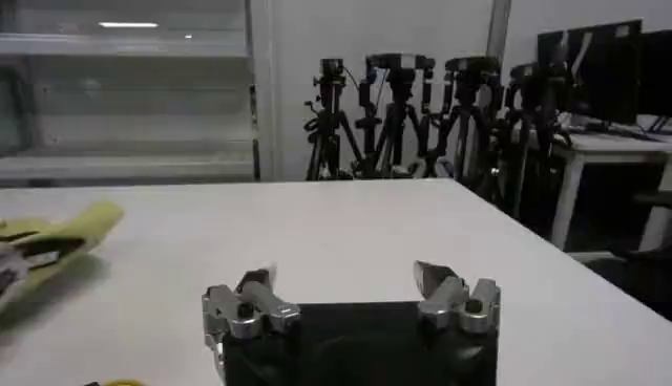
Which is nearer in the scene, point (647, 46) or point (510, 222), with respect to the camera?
point (510, 222)

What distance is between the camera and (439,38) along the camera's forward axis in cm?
165.2

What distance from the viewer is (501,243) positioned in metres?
0.478

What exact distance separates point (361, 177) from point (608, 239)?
3.905 ft

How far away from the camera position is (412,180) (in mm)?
767

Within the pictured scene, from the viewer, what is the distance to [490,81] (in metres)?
1.181

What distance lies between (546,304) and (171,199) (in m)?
0.601

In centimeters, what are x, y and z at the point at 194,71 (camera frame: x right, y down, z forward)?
(-58.2, -51.2, 138.5)

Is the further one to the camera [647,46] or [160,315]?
[647,46]

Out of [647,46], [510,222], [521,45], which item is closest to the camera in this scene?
[510,222]

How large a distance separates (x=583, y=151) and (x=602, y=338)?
1193 mm

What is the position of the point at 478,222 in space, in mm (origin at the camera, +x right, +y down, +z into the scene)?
(219, 37, 551)

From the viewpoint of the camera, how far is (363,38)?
160.0cm

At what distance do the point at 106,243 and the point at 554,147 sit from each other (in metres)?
1.462

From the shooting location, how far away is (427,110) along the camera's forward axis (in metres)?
1.399

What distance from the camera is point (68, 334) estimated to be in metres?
0.306

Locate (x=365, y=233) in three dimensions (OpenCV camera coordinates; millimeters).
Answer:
(37, 49, 509)

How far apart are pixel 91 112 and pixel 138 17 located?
42.0 centimetres

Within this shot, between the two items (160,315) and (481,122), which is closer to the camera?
(160,315)

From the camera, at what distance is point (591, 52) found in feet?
4.468

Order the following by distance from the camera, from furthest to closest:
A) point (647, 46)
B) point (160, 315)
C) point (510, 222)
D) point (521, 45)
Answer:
point (521, 45) > point (647, 46) > point (510, 222) > point (160, 315)

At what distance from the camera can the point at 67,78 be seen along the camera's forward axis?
4.378 ft

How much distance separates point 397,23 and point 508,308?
1.565 m
